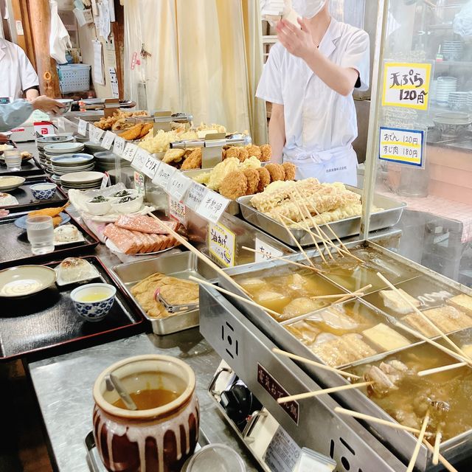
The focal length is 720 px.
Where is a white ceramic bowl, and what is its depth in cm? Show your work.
Location: (96, 302)
Edge pixels: (74, 306), (116, 293)
Apparent span = √((116 - 74)² + (306 - 293)²) = 44 px
Actual span ≈ 9.5 cm
Distance = focal length · actual span / apparent span = 720 · 9.5 / 44 = 155.5 cm
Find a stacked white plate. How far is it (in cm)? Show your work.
Location: (82, 181)
Edge pixels: (60, 182), (102, 178)
Apparent span = √((102 - 60)² + (182 - 178)²) = 42 px
Actual span ≈ 14.7 cm
Distance = focal length · actual span / apparent span = 720 · 14.7 / 42 = 252.0 cm
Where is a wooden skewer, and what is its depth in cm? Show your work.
Location: (198, 253)
Edge pixels: (148, 213), (248, 294)
Apparent span = √((248 - 148)² + (294 - 213)²) = 129 px
Actual span ≈ 21.7 cm
Distance = focal length · actual span / apparent span = 720 · 21.7 / 129 = 121.1 cm
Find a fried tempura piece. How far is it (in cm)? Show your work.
Location: (48, 212)
Edge pixels: (28, 214), (68, 204)
Apparent span = √((68 - 28)² + (214 - 204)²) = 41 px
Actual span ≈ 12.4 cm
Distance = focal length · actual span / apparent span = 720 · 12.4 / 41 = 217.8 cm
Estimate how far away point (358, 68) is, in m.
2.261
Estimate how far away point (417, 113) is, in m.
1.255
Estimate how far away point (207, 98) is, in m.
3.002
